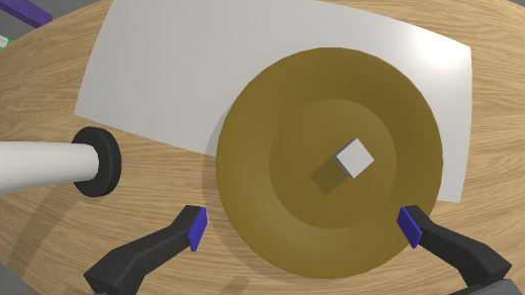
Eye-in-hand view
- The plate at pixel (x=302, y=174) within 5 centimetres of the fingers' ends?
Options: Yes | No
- No
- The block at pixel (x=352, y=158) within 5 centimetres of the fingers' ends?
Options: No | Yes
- No
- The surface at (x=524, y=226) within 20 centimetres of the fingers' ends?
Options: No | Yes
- No
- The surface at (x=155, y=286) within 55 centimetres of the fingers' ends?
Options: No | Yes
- Yes
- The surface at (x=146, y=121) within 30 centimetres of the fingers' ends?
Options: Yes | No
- Yes
